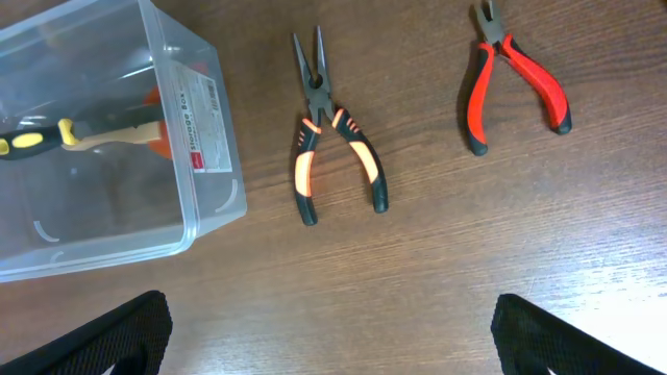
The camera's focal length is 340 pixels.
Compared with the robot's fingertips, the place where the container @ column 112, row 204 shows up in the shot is higher.
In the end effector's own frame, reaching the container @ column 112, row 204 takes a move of 24 centimetres to the left, 10 centimetres down and 25 centimetres forward.
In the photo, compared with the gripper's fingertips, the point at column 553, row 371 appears lower.
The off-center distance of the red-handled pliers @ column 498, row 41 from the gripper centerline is 12 centimetres to the right.
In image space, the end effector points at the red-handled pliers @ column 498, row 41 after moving up.
